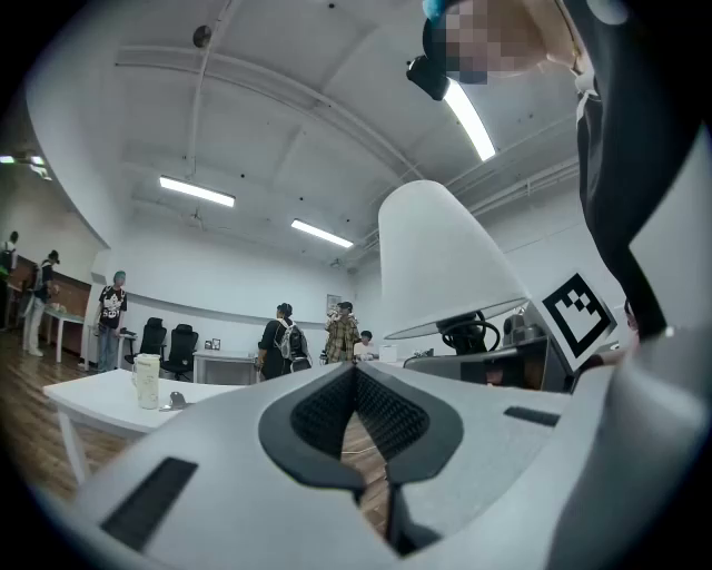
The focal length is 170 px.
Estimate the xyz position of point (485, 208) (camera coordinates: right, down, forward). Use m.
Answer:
(2.201, -1.272, 2.292)

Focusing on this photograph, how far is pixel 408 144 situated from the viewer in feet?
6.290

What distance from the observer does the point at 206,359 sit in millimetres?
1704

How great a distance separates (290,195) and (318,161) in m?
0.810

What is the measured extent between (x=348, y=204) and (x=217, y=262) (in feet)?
9.354

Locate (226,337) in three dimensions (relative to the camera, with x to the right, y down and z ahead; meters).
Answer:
(-2.491, 1.048, 2.678)

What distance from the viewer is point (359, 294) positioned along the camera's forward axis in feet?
14.999

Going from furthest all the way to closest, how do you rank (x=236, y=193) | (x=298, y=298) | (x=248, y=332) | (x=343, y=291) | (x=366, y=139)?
(x=343, y=291)
(x=298, y=298)
(x=248, y=332)
(x=236, y=193)
(x=366, y=139)

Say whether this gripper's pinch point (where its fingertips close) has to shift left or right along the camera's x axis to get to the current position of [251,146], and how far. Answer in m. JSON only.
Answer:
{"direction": "left", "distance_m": 1.445}

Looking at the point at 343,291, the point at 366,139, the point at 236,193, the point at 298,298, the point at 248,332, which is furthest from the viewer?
the point at 343,291

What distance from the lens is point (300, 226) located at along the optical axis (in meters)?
2.547

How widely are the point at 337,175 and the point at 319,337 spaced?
3422 mm

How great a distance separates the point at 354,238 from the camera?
153.01 inches

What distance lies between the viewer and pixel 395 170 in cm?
233.5

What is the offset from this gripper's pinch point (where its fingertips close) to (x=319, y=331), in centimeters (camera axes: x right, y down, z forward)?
(-88.0, 110.2, 381.3)

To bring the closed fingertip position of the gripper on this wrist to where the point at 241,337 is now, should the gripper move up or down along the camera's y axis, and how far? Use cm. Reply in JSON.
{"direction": "down", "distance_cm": 102.3}

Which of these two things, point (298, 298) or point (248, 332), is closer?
point (248, 332)

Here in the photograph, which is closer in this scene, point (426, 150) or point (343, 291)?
point (426, 150)

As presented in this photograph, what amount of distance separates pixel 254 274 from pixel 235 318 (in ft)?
3.275

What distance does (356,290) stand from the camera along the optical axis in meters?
4.721

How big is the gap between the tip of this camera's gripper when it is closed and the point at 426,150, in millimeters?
2940

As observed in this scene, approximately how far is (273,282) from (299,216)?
5.012ft

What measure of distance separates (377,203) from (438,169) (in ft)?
3.966

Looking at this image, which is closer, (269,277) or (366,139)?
(366,139)

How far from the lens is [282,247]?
3.664 meters

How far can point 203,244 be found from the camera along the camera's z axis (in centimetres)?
265.6

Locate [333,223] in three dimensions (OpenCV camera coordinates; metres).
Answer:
(-0.472, -1.257, 3.356)
